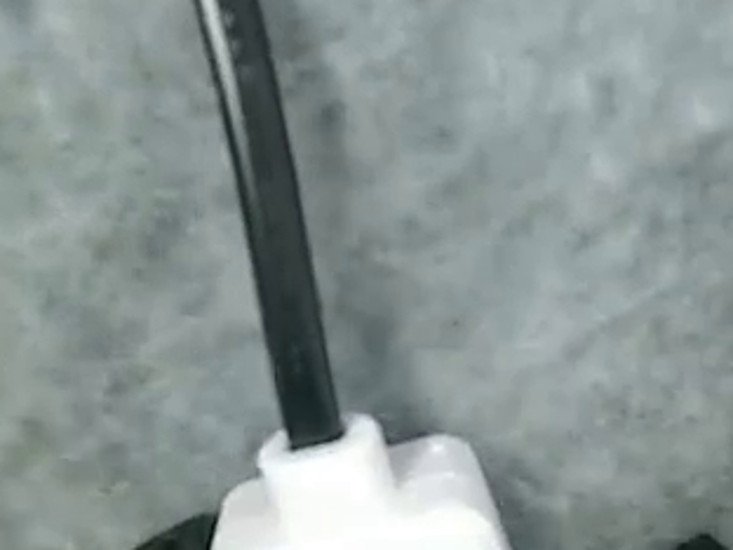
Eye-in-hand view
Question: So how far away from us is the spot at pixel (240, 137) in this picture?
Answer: 10.7 cm

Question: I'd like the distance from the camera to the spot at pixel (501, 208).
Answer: 12.2 cm

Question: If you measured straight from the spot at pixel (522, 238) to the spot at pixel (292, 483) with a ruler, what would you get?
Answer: 3.8 cm

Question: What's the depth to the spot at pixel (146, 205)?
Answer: 12.3 cm

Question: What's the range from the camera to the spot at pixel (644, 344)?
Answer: 12.8 cm

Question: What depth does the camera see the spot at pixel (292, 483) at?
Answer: 11.7 cm

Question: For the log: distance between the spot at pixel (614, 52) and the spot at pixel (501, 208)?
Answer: 2.0 cm

